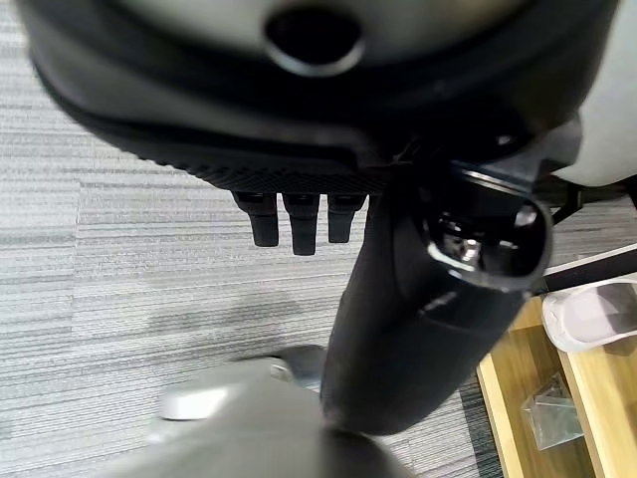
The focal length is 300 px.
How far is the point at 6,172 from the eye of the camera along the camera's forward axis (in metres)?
0.498

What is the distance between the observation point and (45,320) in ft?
1.537

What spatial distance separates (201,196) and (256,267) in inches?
6.74

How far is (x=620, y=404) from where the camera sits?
410 millimetres

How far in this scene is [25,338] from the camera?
456mm

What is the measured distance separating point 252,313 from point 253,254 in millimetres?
110

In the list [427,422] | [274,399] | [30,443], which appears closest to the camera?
[274,399]

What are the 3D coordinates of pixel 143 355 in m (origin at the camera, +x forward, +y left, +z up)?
(0.494, 0.310, -0.166)

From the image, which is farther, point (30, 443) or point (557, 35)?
point (30, 443)

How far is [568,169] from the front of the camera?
2.384 ft

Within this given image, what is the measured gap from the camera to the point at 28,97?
0.534m

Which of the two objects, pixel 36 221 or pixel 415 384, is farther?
pixel 36 221

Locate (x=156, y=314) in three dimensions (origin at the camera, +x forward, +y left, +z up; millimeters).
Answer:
(512, 299, -103)

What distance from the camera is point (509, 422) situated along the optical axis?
543 mm

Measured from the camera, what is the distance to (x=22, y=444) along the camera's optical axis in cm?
42.5

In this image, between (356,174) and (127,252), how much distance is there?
1.906 feet

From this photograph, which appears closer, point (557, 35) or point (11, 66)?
point (557, 35)

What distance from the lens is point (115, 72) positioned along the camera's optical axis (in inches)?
1.77

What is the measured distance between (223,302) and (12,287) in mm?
317

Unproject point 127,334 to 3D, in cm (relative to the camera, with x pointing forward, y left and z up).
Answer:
(49.4, 33.7, -13.2)

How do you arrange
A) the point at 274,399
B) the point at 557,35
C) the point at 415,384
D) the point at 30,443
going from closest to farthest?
the point at 557,35 → the point at 415,384 → the point at 274,399 → the point at 30,443

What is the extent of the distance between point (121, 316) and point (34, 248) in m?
0.178

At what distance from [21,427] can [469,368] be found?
65.0 centimetres
